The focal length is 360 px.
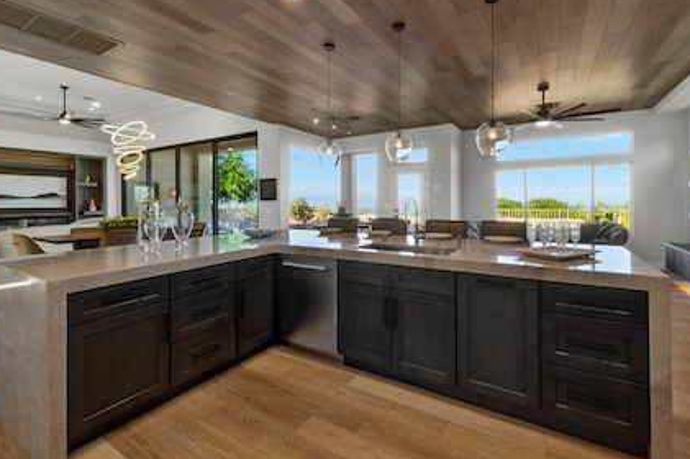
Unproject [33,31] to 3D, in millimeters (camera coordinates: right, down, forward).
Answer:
(-2690, -1719, 2981)

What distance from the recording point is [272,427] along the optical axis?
82.6 inches

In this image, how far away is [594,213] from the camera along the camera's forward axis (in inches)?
281

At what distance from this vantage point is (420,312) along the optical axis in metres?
2.42

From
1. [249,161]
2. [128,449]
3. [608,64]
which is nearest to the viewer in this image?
[128,449]

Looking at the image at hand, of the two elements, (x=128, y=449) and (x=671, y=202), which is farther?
(x=671, y=202)

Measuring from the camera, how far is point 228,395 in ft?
7.93

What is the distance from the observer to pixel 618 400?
184 cm

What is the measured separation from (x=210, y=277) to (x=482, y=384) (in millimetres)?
1884

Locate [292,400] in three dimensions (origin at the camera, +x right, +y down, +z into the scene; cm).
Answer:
(-34, 108, 235)

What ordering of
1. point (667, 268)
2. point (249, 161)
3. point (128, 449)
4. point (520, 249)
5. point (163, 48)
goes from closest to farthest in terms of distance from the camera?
point (128, 449) < point (520, 249) < point (163, 48) < point (667, 268) < point (249, 161)

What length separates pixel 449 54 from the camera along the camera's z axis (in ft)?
12.2

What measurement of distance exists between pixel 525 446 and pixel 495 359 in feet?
1.42

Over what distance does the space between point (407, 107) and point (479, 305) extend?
15.0 ft

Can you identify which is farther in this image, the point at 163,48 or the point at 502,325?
the point at 163,48

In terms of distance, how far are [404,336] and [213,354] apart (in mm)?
1337

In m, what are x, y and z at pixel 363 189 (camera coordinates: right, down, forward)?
(0.45, -1.06, 8.91)

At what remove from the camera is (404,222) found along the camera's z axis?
365cm

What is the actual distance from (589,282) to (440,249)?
93 centimetres

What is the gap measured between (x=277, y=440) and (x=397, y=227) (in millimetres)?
2260

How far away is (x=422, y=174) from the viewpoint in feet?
26.2

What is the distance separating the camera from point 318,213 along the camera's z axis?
28.1 ft
